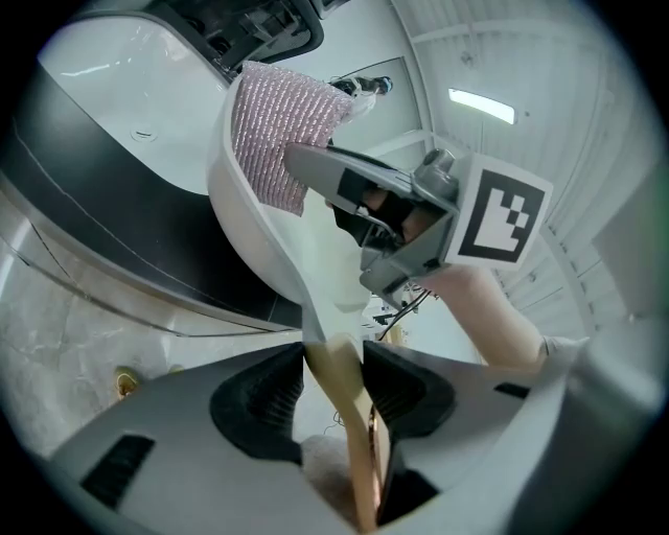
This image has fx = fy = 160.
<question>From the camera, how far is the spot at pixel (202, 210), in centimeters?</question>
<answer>Around 11.5 cm.</answer>
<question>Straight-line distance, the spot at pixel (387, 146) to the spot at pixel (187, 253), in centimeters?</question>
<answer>Around 381.9 cm.</answer>
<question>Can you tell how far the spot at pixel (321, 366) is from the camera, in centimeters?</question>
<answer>Around 6.8 cm.</answer>
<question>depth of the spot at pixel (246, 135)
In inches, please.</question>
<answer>Around 4.2 in.</answer>
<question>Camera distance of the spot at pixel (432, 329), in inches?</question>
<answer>Around 122.7 in.</answer>
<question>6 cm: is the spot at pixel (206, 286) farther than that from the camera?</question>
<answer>Yes.</answer>
